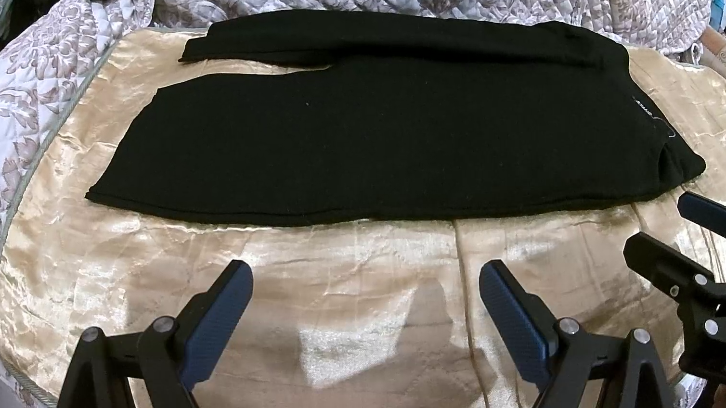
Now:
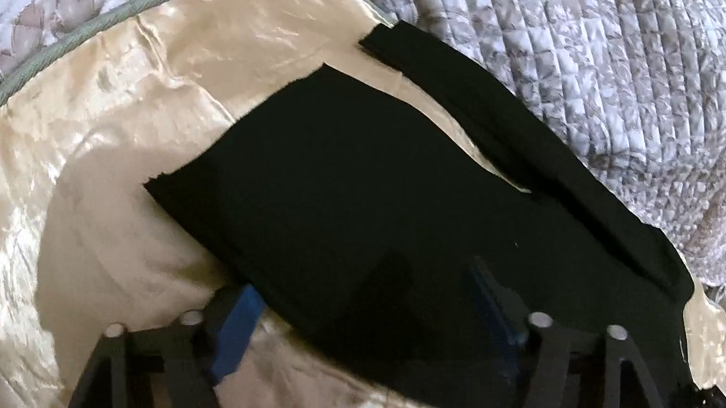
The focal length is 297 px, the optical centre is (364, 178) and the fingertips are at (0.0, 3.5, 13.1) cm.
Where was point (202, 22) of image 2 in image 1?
[90, 114]
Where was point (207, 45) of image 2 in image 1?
[98, 123]
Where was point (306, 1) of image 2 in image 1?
[144, 60]
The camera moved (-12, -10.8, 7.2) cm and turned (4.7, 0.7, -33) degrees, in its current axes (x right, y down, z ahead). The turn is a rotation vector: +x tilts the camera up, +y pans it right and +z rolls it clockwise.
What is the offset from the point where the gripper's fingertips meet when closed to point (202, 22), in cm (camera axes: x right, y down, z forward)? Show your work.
Same point in image 1: (90, 114)
Lens distortion: too large to triangulate
Depth ≈ 15.7 cm
Right of the camera ≈ -10.8 cm
Down from the camera ≈ -10.4 cm
Offset = (right, down, depth) − fingertips = (-10.8, -10.4, 15.7) − (0.0, 3.5, 13.1) = (-10.8, -13.9, 2.6) cm
Is that point where the fingertips would close? no
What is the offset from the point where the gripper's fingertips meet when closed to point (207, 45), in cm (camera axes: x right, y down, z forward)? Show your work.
Same point in image 1: (98, 123)
Lens distortion: too large to triangulate
Depth ≈ 15.5 cm
Right of the camera ≈ -9.9 cm
Down from the camera ≈ -8.4 cm
Offset = (right, down, depth) − fingertips = (-9.9, -8.4, 15.5) − (0.0, 3.5, 13.1) = (-9.9, -11.9, 2.4) cm
Is that point where the fingertips would close? no
